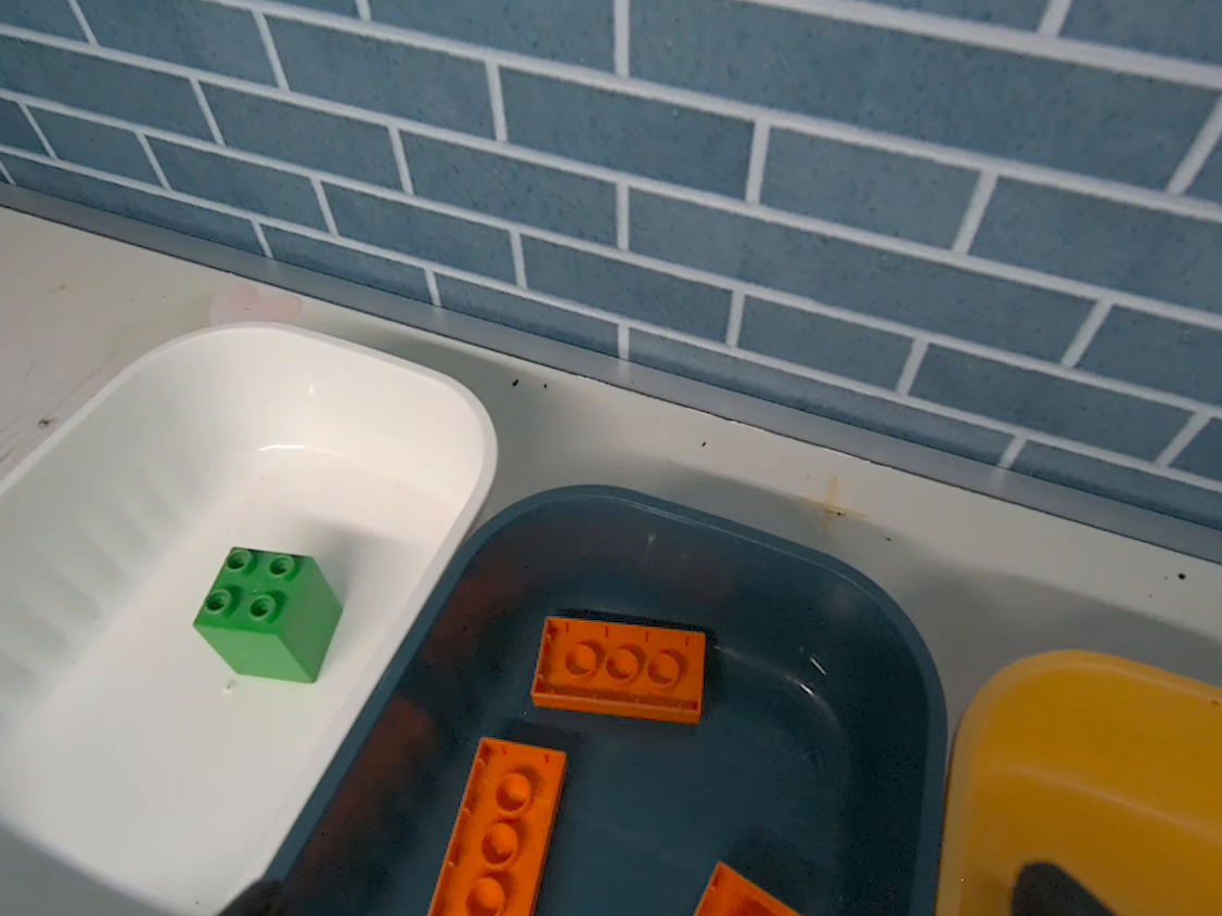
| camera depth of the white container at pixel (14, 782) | 26.6 centimetres |
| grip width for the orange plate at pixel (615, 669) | 3.4 centimetres |
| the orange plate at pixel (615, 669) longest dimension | 6.4 centimetres |
